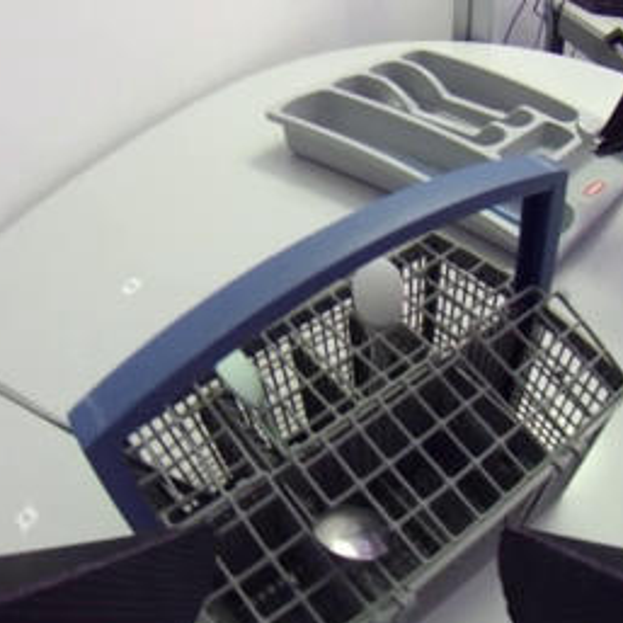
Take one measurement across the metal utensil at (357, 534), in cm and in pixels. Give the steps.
Physical size ≈ 2.8 cm
Edges: (313, 534), (389, 534)
Apparent size = 389 - 313 = 76 px
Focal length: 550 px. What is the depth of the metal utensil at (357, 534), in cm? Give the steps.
Distance from the camera = focal length × physical size / apparent size = 550 × 2.8 / 76 = 20.3 cm
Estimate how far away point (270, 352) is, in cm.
26.7
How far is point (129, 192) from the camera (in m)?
0.571
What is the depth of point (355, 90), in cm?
61.5
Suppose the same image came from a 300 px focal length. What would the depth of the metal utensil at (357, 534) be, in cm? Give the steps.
Distance from the camera = focal length × physical size / apparent size = 300 × 2.8 / 76 = 11.1 cm
